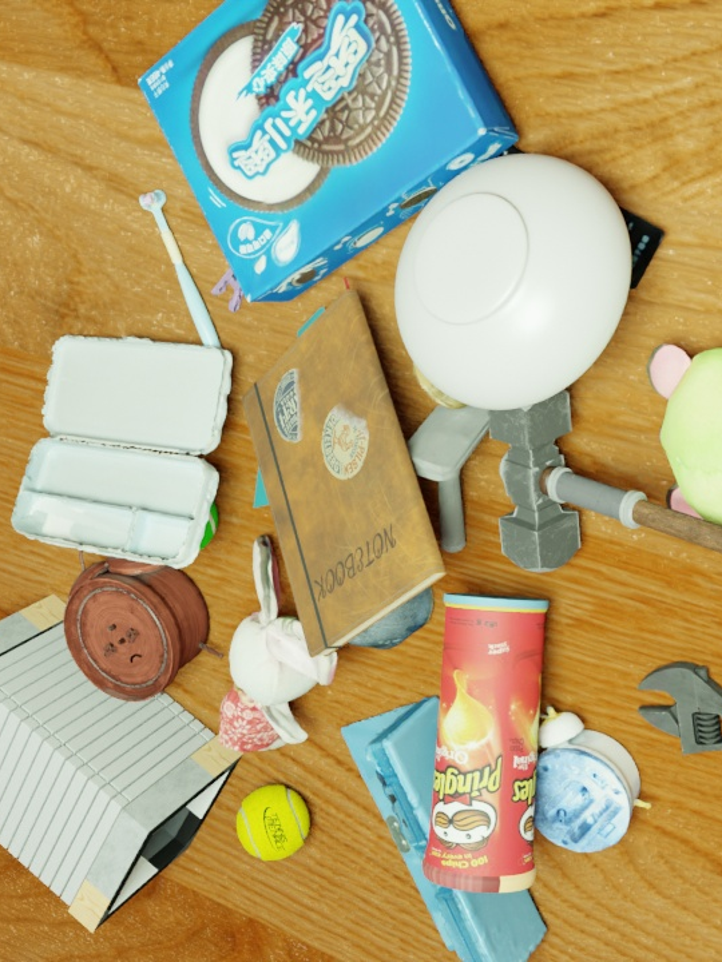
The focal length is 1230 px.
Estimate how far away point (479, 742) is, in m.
0.891
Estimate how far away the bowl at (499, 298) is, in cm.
81.5
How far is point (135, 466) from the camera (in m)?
1.016
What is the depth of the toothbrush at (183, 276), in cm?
101.4
